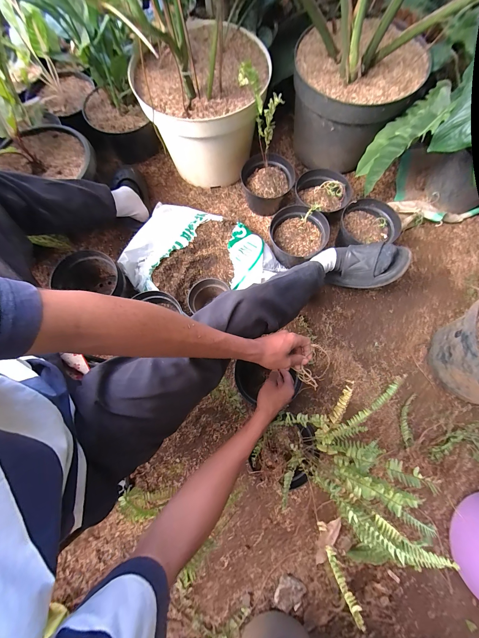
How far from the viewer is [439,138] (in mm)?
577

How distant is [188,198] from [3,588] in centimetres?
98.9

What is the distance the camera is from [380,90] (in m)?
0.635

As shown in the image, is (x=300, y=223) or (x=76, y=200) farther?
(x=300, y=223)

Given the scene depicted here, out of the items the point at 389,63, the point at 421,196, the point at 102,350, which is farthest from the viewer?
the point at 421,196

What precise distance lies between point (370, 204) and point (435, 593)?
105.0 centimetres

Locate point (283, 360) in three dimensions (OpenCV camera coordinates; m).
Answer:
(0.079, 0.075, 0.433)

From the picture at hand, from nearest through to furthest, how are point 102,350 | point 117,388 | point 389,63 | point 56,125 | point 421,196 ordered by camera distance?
point 102,350
point 117,388
point 389,63
point 56,125
point 421,196

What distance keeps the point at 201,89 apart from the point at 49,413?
84.6 cm

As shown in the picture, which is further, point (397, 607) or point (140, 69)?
point (140, 69)

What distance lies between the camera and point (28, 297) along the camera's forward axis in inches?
8.18

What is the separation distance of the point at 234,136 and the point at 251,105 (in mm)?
87

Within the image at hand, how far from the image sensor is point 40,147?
728 millimetres

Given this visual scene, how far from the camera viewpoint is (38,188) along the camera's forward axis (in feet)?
1.834

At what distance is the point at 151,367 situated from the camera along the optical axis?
15.40 inches

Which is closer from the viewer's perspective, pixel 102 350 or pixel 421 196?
pixel 102 350

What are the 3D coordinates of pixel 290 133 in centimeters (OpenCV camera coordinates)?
(20.4, -73.9, 95.2)

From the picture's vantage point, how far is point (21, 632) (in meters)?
0.159

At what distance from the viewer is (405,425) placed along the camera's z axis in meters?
0.648

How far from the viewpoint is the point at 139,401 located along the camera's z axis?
1.211ft

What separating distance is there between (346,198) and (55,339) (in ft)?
2.797

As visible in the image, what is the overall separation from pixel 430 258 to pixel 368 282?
13.16 inches

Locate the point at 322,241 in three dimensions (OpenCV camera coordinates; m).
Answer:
(0.252, -0.237, 0.728)
